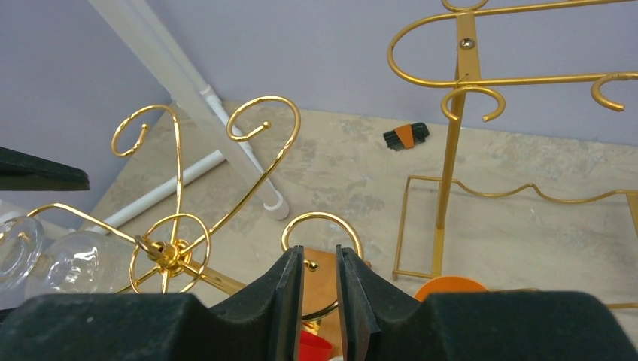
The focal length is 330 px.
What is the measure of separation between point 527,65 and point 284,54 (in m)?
0.388

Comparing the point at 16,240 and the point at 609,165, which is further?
the point at 609,165

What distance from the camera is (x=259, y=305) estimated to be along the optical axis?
0.242ft

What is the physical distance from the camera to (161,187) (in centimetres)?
63.8

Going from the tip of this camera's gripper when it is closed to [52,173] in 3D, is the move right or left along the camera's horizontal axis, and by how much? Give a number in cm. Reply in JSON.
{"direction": "left", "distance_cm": 13.3}

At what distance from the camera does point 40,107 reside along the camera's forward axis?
599 millimetres

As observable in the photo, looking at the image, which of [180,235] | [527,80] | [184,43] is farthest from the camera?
[184,43]

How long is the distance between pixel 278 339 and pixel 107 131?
817 mm

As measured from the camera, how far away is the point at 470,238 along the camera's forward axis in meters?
0.477

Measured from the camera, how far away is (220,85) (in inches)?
28.79

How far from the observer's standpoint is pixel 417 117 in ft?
1.971

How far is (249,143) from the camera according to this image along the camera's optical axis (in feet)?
2.230

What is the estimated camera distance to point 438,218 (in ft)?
1.403

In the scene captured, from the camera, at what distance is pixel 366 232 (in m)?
0.520

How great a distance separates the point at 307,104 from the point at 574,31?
0.447 metres

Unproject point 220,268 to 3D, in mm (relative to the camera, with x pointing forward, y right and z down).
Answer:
(548, -175, 141)

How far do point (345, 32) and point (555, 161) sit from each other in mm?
385

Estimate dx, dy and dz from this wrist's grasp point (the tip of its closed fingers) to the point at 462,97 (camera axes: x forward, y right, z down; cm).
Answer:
(10.8, 11.0, -9.5)

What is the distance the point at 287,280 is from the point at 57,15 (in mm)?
773

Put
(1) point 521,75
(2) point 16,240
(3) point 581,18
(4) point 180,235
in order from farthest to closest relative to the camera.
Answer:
(4) point 180,235
(1) point 521,75
(3) point 581,18
(2) point 16,240

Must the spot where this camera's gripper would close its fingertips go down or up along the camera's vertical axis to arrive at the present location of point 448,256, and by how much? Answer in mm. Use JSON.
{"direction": "down", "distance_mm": 78}

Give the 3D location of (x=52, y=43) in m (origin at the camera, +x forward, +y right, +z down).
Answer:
(0.596, -0.504, -0.260)

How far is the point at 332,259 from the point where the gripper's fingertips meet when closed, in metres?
0.359

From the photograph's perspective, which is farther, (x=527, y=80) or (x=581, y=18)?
(x=581, y=18)

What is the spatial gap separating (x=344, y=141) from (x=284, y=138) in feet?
0.410

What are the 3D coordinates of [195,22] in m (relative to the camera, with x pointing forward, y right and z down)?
(0.598, -0.240, -0.299)

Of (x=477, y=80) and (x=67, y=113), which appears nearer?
(x=477, y=80)
